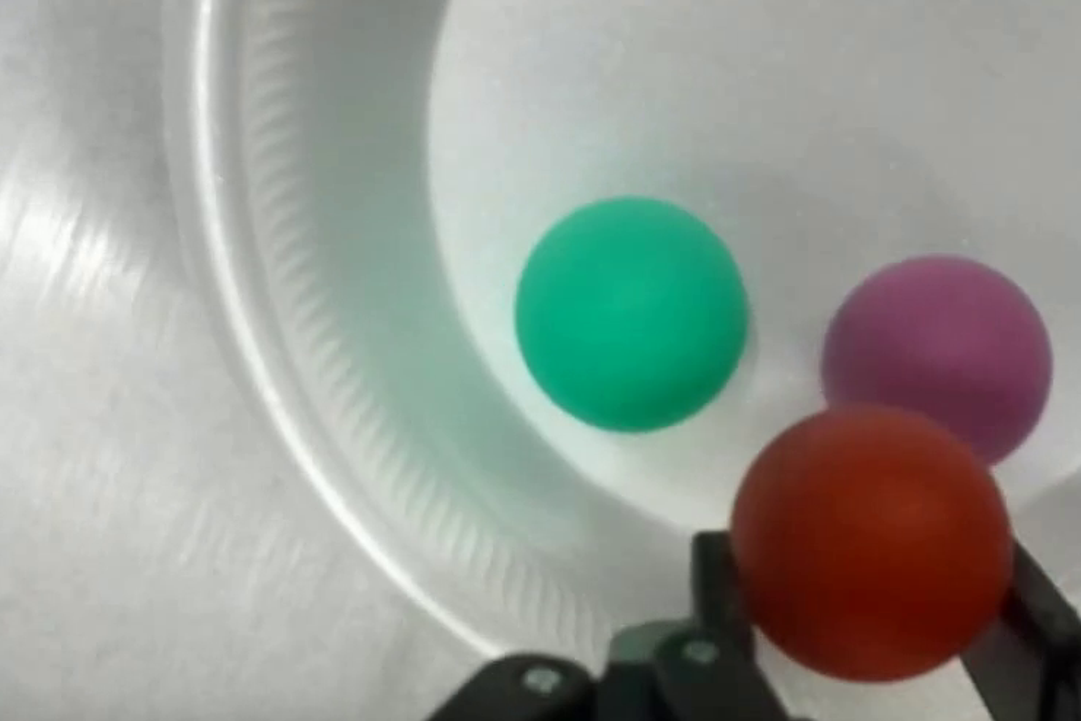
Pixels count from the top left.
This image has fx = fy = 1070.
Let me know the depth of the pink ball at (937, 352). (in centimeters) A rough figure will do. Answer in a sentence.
The distance from the camera to the pink ball at (937, 352) is 17 centimeters.

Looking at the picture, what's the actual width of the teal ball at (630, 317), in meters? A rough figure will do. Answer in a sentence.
The true width of the teal ball at (630, 317) is 0.04 meters.

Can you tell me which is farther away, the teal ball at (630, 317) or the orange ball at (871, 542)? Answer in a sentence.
Between the teal ball at (630, 317) and the orange ball at (871, 542), the object deeper in the scene is the teal ball.

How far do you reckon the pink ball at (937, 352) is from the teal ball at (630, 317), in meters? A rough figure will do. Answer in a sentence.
The distance of the pink ball at (937, 352) from the teal ball at (630, 317) is about 0.05 meters.

